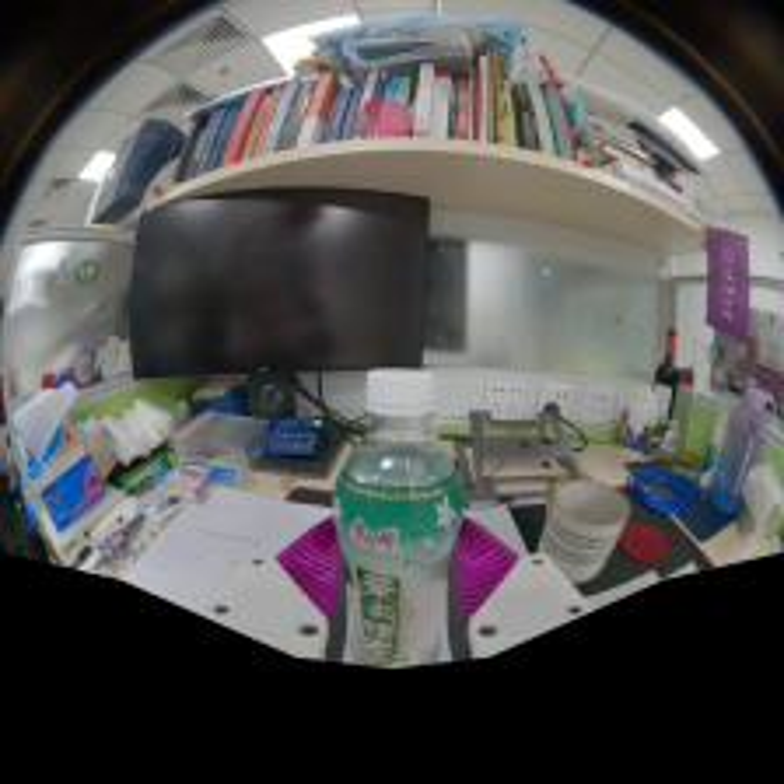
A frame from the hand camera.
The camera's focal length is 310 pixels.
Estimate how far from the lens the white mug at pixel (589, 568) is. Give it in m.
0.210
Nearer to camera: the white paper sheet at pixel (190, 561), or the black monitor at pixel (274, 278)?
white paper sheet
